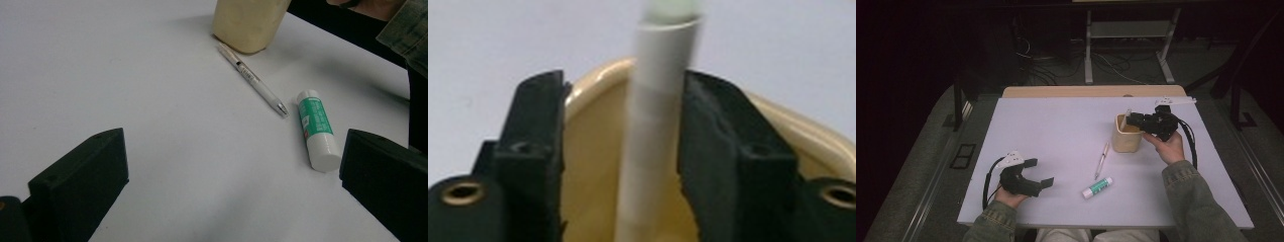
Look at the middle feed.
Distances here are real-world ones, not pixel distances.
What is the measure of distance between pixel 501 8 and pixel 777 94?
8.59 inches

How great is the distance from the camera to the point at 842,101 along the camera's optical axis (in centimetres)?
26.5

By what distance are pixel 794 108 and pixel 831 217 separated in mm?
206

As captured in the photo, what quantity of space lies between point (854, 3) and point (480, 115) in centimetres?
23.3

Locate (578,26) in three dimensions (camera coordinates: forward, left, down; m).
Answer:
(0.343, 0.045, -0.065)

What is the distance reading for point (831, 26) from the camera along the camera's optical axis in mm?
302

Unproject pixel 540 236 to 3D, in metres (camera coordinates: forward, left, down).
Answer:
(0.070, 0.014, 0.016)

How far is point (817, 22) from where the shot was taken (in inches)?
12.09

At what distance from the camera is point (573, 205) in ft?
0.542

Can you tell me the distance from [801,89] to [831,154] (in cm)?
15.9

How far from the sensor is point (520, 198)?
69mm

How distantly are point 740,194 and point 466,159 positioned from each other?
0.232 metres

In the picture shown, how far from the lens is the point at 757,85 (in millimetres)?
281

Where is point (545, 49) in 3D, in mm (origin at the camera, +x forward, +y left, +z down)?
(331, 65, -47)

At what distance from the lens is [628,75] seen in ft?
0.490

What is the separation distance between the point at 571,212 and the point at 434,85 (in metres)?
0.205

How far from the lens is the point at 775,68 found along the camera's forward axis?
0.943 ft

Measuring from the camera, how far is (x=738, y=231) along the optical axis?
0.074 metres
